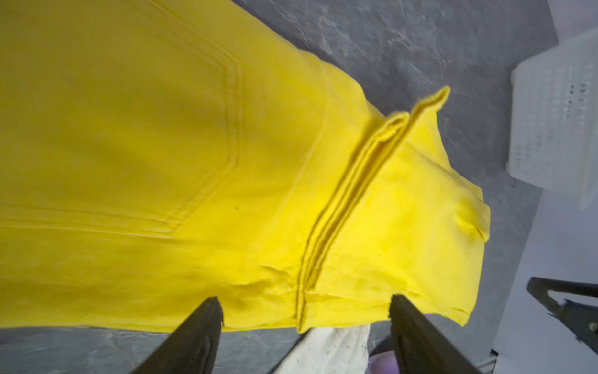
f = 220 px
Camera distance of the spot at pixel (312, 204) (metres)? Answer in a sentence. I'd estimate 0.176 m.
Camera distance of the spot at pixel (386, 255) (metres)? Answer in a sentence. I'd estimate 0.226 m.
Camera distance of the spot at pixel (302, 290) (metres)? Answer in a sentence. I'd estimate 0.201 m.
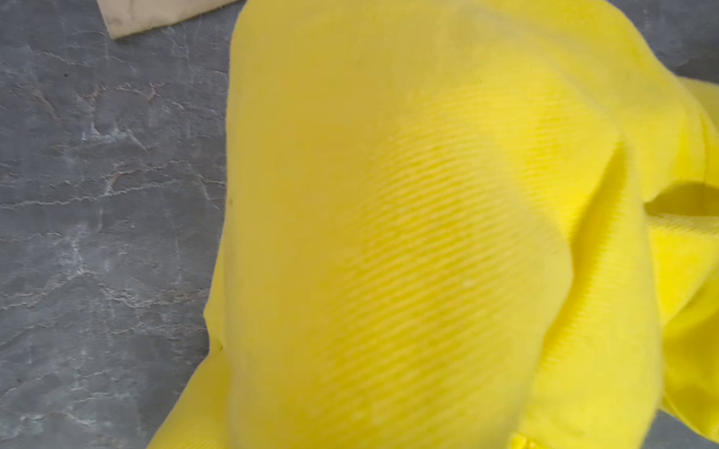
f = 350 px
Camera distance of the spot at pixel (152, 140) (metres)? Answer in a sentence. I'd estimate 0.192 m.
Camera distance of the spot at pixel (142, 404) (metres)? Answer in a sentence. I'd estimate 0.180 m.
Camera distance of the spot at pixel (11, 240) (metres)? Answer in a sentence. I'd estimate 0.170 m.
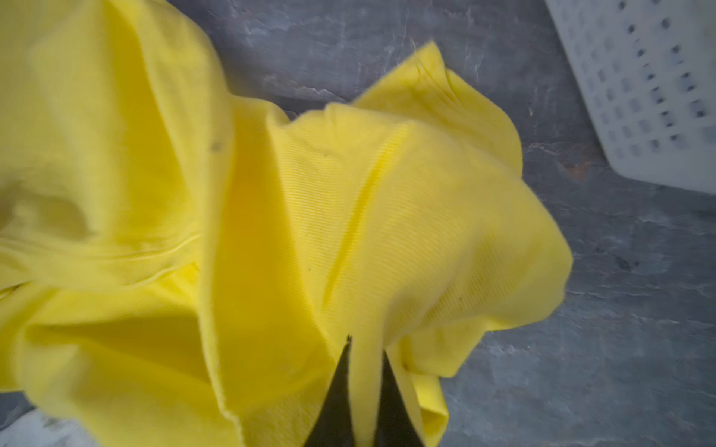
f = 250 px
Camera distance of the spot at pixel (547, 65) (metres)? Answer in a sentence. I'd estimate 0.177 m.
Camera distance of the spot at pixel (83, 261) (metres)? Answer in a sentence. I'd estimate 0.148 m.
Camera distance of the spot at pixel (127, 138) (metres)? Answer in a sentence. I'd estimate 0.149 m.
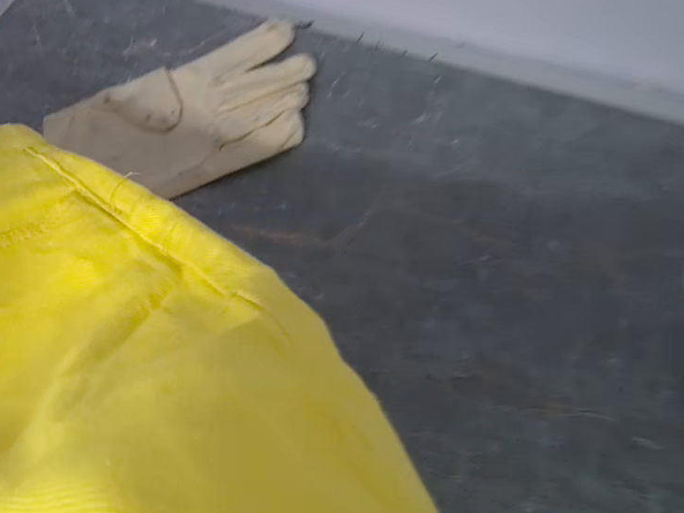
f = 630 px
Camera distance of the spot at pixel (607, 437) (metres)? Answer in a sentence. I'd estimate 0.403 m.
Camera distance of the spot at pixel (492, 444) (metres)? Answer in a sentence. I'd estimate 0.402 m.
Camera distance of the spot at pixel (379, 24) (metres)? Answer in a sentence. I'd estimate 0.582 m.
